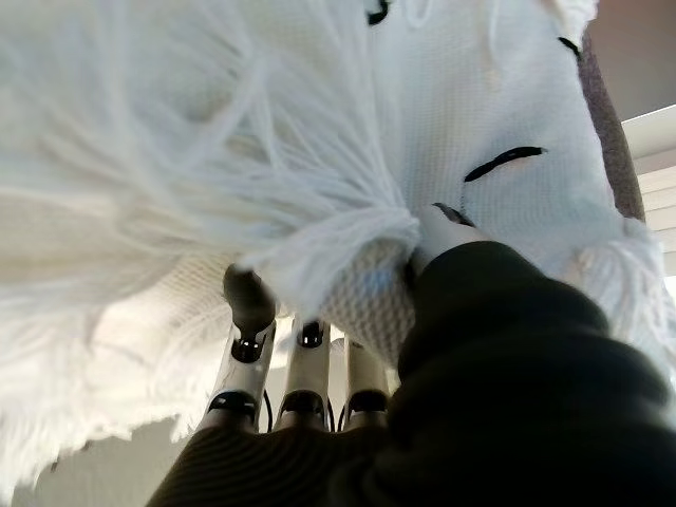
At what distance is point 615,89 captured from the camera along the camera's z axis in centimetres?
72.5

